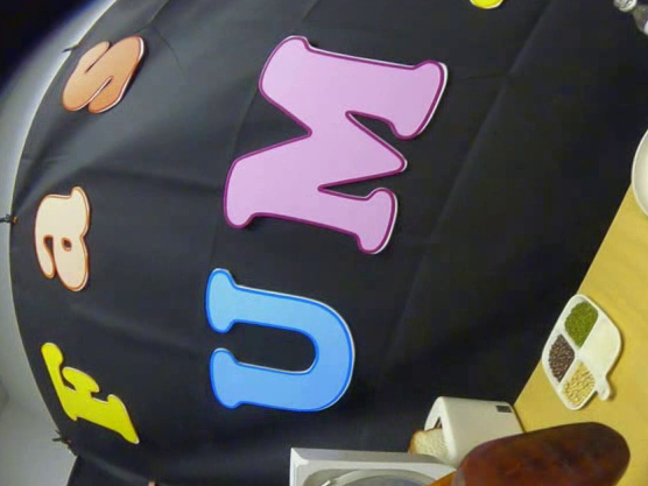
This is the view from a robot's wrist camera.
Depth to point (x=498, y=32), please. Measure in centimetres. Digits only. 49.1
Depth to point (x=437, y=444), please. Measure in centimetres. Digits only. 49.8
Depth to point (x=473, y=393), please. Measure in centimetres. Digits only. 66.0
Depth to point (x=258, y=384), please. Measure in centimetres. Digits only. 69.7
Depth to point (x=646, y=163), please. Measure in centimetres. Digits only. 36.7
